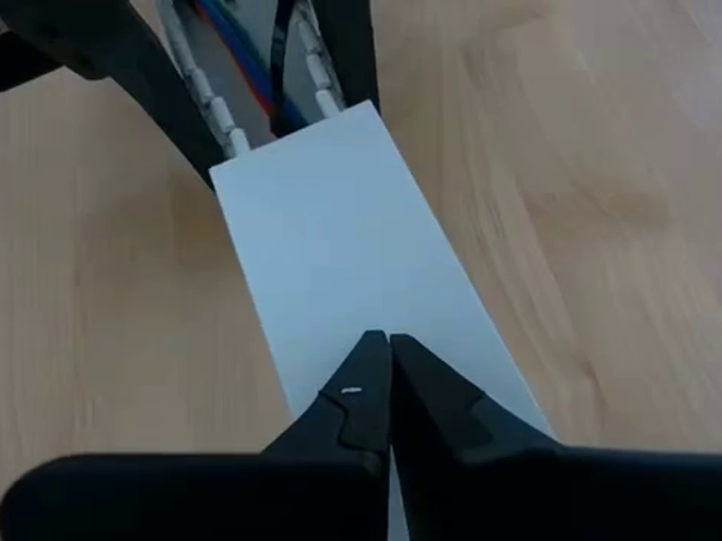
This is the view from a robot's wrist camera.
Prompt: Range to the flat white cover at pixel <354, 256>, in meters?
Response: 0.110 m.

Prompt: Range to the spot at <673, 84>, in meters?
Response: 0.160 m.

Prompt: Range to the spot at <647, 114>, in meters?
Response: 0.158 m.

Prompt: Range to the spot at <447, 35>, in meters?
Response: 0.179 m.

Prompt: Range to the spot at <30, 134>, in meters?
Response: 0.188 m.

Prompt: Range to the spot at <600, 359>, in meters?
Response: 0.136 m.

